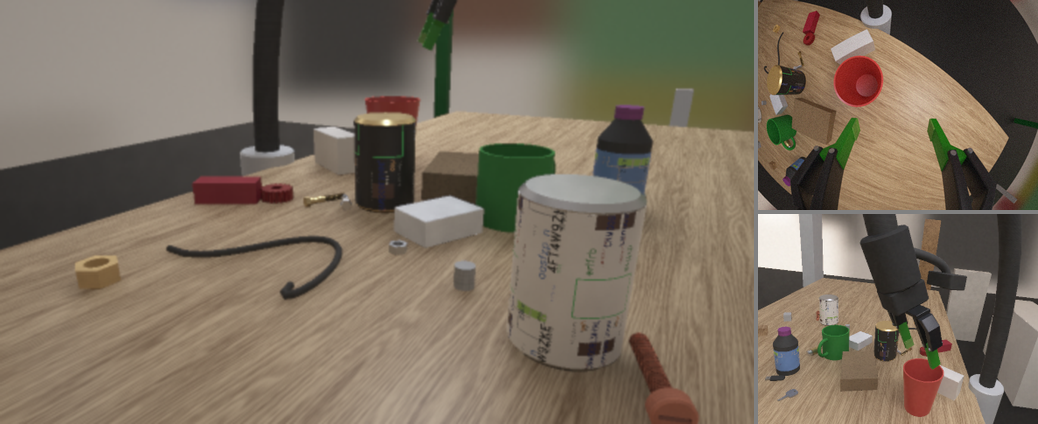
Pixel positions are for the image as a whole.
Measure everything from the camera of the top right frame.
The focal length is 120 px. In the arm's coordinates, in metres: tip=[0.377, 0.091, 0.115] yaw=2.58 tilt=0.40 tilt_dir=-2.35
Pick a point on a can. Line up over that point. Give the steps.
Can: pixel (785, 81)
Going straight down, the gripper lands at: (888, 107)
Offset right in the picture ≈ -0.252 m
Offset up in the picture ≈ 0.070 m
Picture right, in the arm's axes = (cos(yaw), sin(yaw)) = (cos(2.58), sin(2.58)) = (-0.846, 0.533)
Picture up, in the arm's axes = (-sin(yaw), cos(yaw)) = (-0.533, -0.846)
Move = offset right × picture right + offset up × picture up = -0.252 × (-0.846, 0.533) + 0.070 × (-0.533, -0.846) = (0.176, -0.194) m
Target = tip + move = (0.377, 0.091) + (0.176, -0.194) = (0.553, -0.103) m
Length of the move = √(0.176² + (-0.194)²) = 0.262 m
Lined up before the move (within 0.02 m)? 0.262 ≥ 0.02, so no
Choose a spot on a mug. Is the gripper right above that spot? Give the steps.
Mug: pixel (783, 129)
Going straight down, the gripper lands at: (888, 107)
Offset right in the picture ≈ -0.312 m
Offset up in the picture ≈ -0.060 m
Picture right, in the arm's axes = (cos(yaw), sin(yaw)) = (cos(2.58), sin(2.58)) = (-0.846, 0.533)
Picture up, in the arm's axes = (-sin(yaw), cos(yaw)) = (-0.533, -0.846)
Move = offset right × picture right + offset up × picture up = -0.312 × (-0.846, 0.533) + (-0.060) × (-0.533, -0.846) = (0.296, -0.116) m
Target = tip + move = (0.377, 0.091) + (0.296, -0.116) = (0.673, -0.025) m
Length of the move = √(0.296² + (-0.116)²) = 0.318 m
Lined up (within 0.02 m)? 0.318 ≥ 0.02, so no
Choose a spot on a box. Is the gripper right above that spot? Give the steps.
Box: pixel (813, 120)
Going straight down, the gripper lands at: (888, 107)
Offset right in the picture ≈ -0.202 m
Offset up in the picture ≈ -0.032 m
Picture right, in the arm's axes = (cos(yaw), sin(yaw)) = (cos(2.58), sin(2.58)) = (-0.846, 0.533)
Picture up, in the arm's axes = (-sin(yaw), cos(yaw)) = (-0.533, -0.846)
Move = offset right × picture right + offset up × picture up = -0.202 × (-0.846, 0.533) + (-0.032) × (-0.533, -0.846) = (0.188, -0.081) m
Target = tip + move = (0.377, 0.091) + (0.188, -0.081) = (0.565, 0.010) m
Length of the move = √(0.188² + (-0.081)²) = 0.205 m
Lined up (within 0.02 m)? 0.205 ≥ 0.02, so no
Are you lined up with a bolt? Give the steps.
Bolt: pixel (797, 67)
Going straight down, the gripper lands at: (888, 107)
Offset right in the picture ≈ -0.291 m
Offset up in the picture ≈ 0.122 m
Picture right, in the arm's axes = (cos(yaw), sin(yaw)) = (cos(2.58), sin(2.58)) = (-0.846, 0.533)
Picture up, in the arm's axes = (-sin(yaw), cos(yaw)) = (-0.533, -0.846)
Move = offset right × picture right + offset up × picture up = -0.291 × (-0.846, 0.533) + 0.122 × (-0.533, -0.846) = (0.181, -0.258) m
Target = tip + move = (0.377, 0.091) + (0.181, -0.258) = (0.558, -0.167) m
Length of the move = √(0.181² + (-0.258)²) = 0.315 m
Lined up (within 0.02 m)? 0.315 ≥ 0.02, so no
